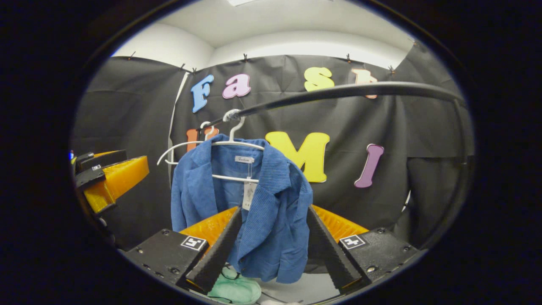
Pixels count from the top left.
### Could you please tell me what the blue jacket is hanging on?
A white hanger

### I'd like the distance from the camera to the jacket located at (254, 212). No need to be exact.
11 inches

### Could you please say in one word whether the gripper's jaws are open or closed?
Open

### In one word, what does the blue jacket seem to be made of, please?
Fabric

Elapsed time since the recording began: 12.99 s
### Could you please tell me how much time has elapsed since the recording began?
12.99 s

